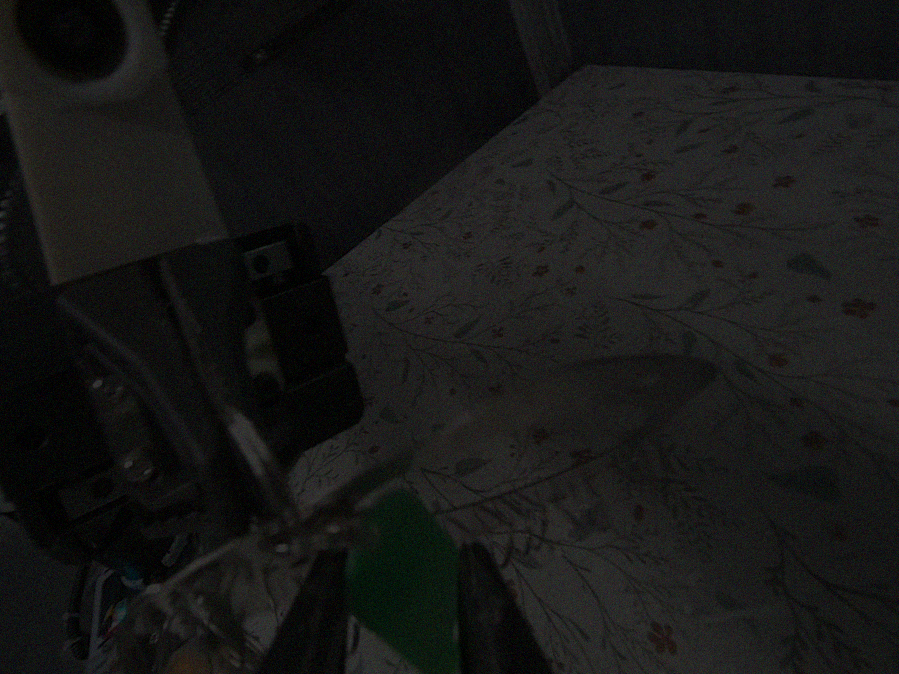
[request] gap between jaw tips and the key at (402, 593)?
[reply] 0.5 cm
